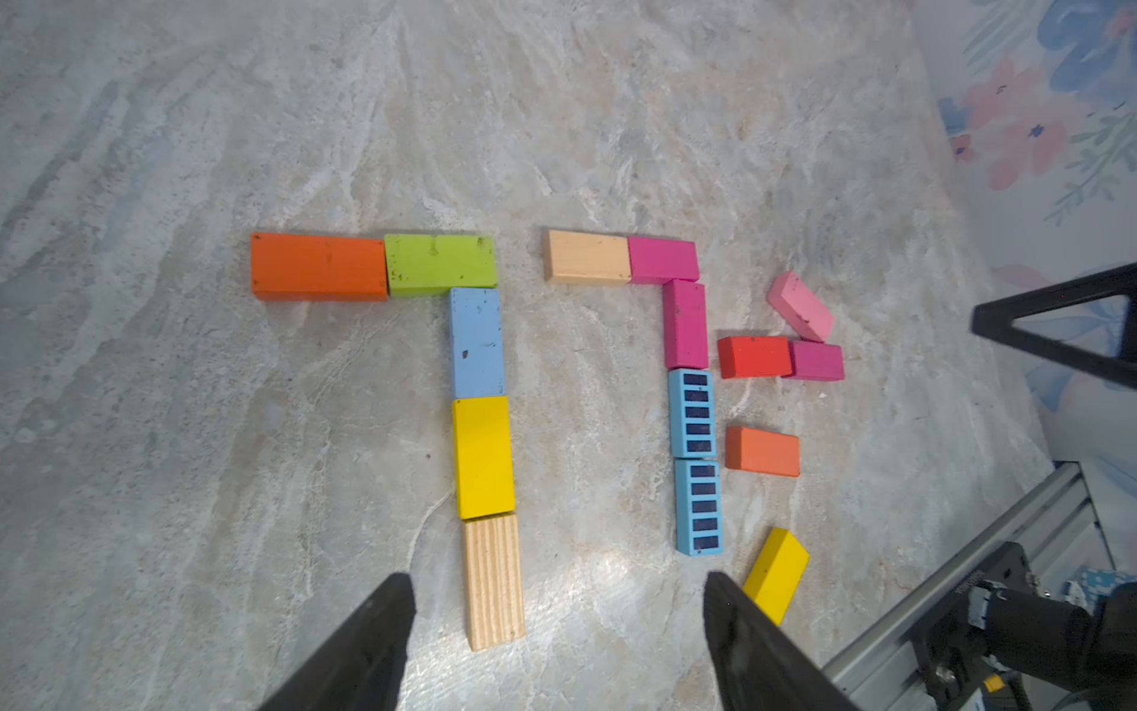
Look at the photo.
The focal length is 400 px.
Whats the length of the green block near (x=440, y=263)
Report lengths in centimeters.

6.0 cm

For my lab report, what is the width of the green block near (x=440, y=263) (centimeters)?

3.2 cm

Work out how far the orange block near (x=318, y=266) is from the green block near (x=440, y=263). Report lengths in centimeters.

6.1 cm

